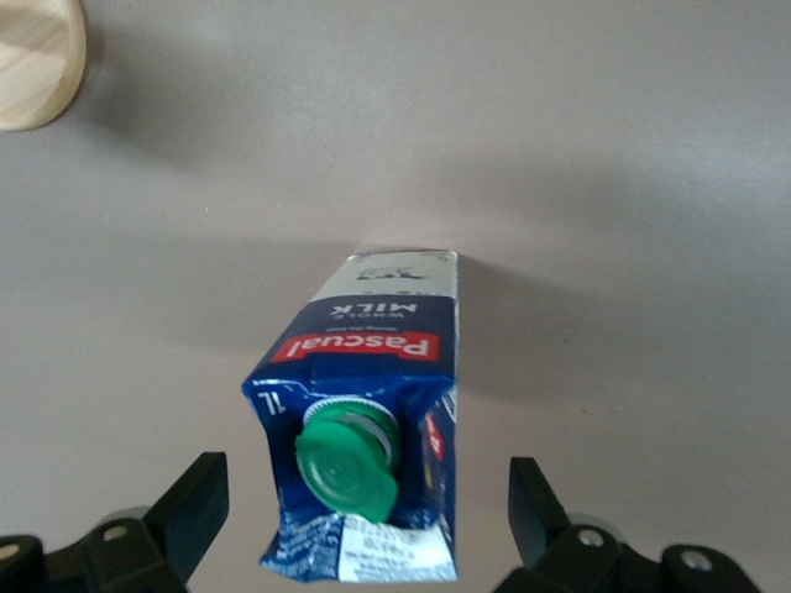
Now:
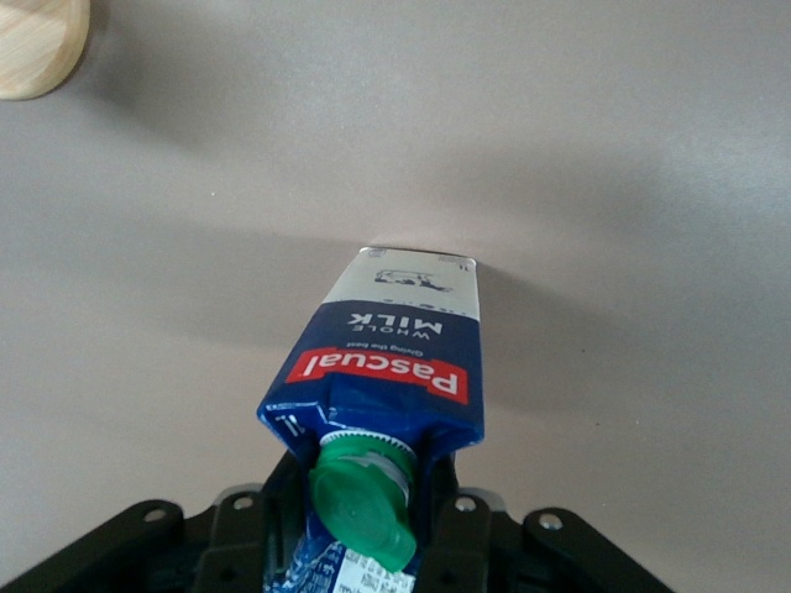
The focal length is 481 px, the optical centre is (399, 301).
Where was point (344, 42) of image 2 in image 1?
[323, 62]
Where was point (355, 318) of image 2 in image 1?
[336, 309]
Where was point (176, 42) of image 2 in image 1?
[167, 70]
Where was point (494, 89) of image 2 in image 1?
[465, 99]
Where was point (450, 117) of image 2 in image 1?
[425, 127]
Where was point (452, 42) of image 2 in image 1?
[424, 57]
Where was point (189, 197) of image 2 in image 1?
[185, 213]
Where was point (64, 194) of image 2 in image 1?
[67, 217]
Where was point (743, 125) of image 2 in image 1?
[698, 121]
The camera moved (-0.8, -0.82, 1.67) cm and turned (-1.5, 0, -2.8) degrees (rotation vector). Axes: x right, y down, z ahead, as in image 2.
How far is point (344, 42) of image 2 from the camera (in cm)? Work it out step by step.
Same point in image 1: (323, 62)
Lens distortion: small
Without the rotation = (323, 62) rotated by (1.5, 0, 2.8) degrees = (334, 43)
Parallax in x = 334 - 344 = -10 px
Pixels from centre = 334 - 399 = -65 px
Depth = (focal length * move right - pixels from centre * move ahead) / parallax = (481 * (-0.8) - (-65) * 1.67) / (-10) = (-384.8 - (-108.55)) / (-10) = -276.25 / (-10) = 27.6 cm
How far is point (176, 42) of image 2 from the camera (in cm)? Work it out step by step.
Same point in image 1: (167, 70)
Lens distortion: small
Without the rotation = (167, 70) rotated by (1.5, 0, 2.8) degrees = (176, 43)
Parallax in y = 43 - 42 = 1 px, too small to triangulate
Depth by eye ~ 28.2 cm
